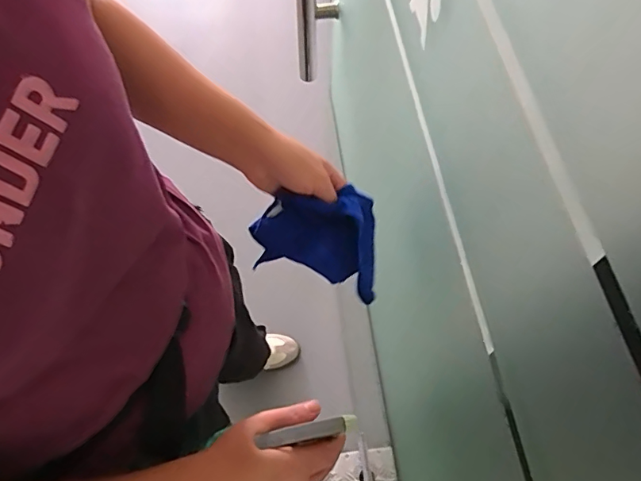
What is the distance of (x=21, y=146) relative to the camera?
22.3 cm

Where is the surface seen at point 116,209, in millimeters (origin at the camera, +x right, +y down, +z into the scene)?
(-119, -18, 281)

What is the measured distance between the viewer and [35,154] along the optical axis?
22.8cm

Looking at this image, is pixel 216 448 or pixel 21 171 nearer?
pixel 21 171

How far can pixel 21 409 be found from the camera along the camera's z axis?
1.047ft

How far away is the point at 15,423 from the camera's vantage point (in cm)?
32.4

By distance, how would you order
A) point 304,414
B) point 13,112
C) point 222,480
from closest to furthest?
point 13,112, point 222,480, point 304,414

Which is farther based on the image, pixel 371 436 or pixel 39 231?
pixel 371 436

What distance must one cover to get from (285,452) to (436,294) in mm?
465

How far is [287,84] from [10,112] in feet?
2.708

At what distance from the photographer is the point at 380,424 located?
4.053ft

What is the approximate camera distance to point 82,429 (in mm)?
360

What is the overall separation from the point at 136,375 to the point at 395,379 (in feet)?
1.706

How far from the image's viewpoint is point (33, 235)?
228 mm

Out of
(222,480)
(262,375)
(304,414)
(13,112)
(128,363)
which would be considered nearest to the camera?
(13,112)

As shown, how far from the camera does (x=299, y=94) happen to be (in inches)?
40.09

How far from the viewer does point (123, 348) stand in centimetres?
35.3

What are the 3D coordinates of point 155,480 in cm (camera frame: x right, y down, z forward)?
(-13.2, 19.3, 38.8)

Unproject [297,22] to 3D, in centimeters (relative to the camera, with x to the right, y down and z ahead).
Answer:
(-4.1, -39.8, 88.2)

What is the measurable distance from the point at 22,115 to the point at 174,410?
0.280 meters

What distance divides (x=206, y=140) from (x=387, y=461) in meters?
1.009

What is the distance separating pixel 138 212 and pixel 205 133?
0.638 ft

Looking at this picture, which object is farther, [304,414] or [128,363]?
[304,414]
